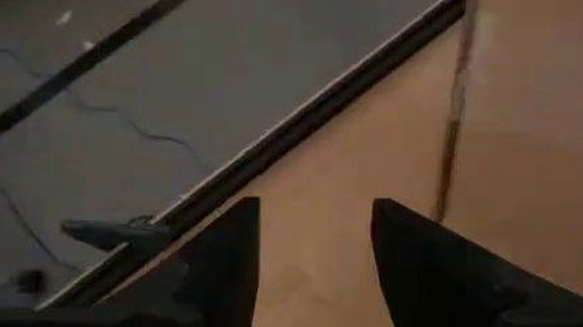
Please report the distance between the lens and the spot at pixel 197,207. In m, please.

0.42 m.

When you look at this picture and think about how far things are from the camera, which would you say is nearer, the spot at pixel 93,103 or the spot at pixel 303,320?

The spot at pixel 303,320.

Quick check: how far is the spot at pixel 55,6 from the spot at pixel 197,207? In m, please.

1.37 m.

Distance of the spot at pixel 371,193 relative to the spot at pixel 303,320? In m, please.

0.13 m.

Tell me the distance from the camera to the spot at pixel 371,193. In m, please.

0.41 m.

Which one's further back, the spot at pixel 43,133 or the spot at pixel 55,6?

The spot at pixel 55,6.

What is the true 3D distance from the spot at pixel 43,133 to the spot at pixel 84,64? In m, please.

0.25 m.

distance camera the spot at pixel 84,64
In m, please.

1.34 m.

